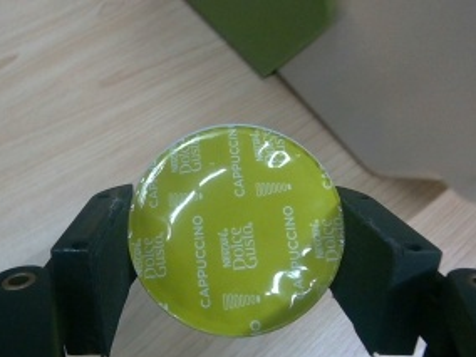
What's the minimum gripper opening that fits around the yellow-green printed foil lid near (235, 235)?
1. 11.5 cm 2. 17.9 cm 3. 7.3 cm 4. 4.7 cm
4
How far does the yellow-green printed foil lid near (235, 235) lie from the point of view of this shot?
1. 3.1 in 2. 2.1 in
1
